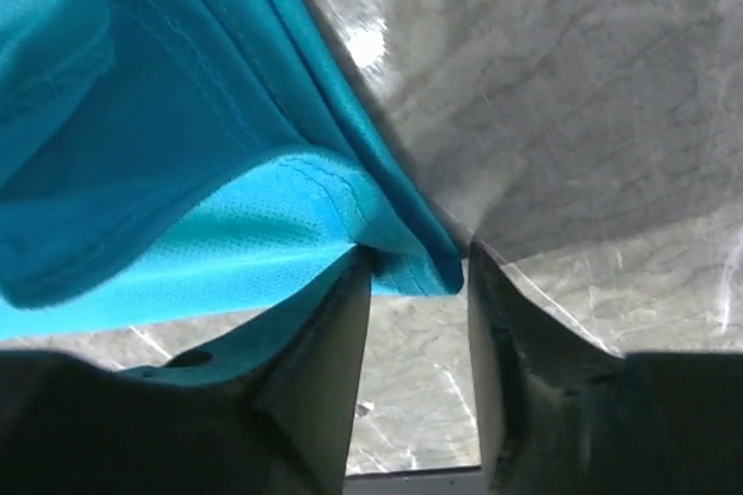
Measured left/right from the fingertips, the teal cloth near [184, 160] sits 4.5 cm to the left.
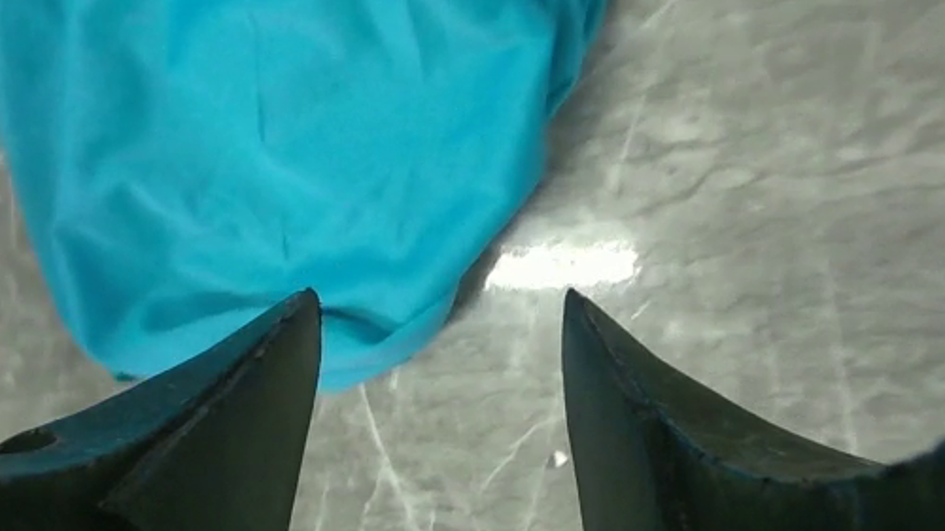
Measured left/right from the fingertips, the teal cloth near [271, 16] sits 6.9 cm to the left.
